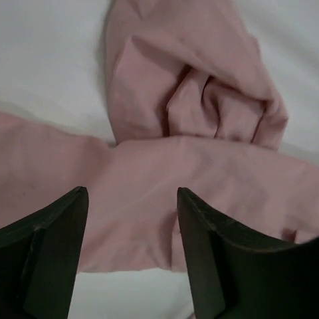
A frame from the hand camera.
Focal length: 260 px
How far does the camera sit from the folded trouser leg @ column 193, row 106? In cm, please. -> 28.9cm.
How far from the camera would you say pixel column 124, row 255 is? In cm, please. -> 32.3cm.
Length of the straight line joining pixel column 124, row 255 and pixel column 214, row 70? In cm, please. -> 23.9cm.
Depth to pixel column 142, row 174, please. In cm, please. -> 27.0cm.
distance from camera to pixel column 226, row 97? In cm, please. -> 30.4cm.
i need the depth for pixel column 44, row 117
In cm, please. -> 25.6cm.
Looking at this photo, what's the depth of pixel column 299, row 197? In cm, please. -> 37.0cm.
